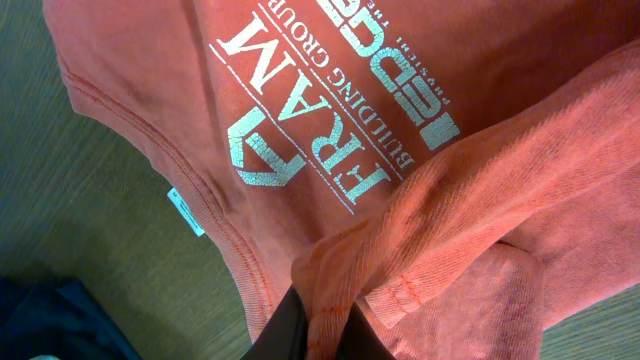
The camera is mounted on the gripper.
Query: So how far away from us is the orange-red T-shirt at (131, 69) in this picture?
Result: 180 mm
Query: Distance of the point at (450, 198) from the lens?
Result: 110 mm
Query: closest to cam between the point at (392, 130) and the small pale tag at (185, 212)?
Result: the point at (392, 130)
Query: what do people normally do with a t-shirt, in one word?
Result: wear
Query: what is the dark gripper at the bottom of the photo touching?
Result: the gripper is touching a bunched-up fold of the reddish fabric.
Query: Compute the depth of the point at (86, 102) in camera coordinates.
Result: 195 mm
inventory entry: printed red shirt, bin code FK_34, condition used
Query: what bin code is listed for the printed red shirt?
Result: the bin code listed for the shirt is FK_34.
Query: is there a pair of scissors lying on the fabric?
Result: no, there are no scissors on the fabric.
